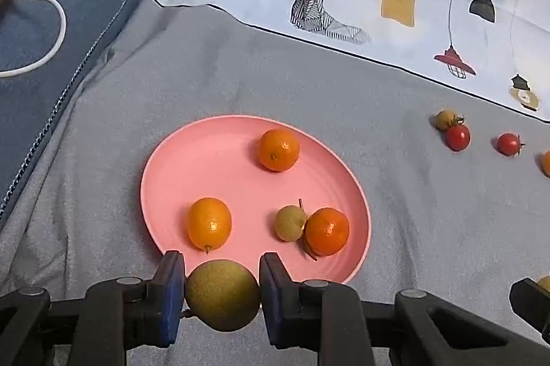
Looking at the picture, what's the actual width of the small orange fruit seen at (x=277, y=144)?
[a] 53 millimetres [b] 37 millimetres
b
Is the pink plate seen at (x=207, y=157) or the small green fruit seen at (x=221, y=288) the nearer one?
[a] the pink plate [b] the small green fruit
b
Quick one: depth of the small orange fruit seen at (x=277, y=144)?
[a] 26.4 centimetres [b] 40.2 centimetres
b
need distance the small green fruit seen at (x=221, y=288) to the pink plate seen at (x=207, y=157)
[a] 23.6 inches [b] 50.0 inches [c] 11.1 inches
c
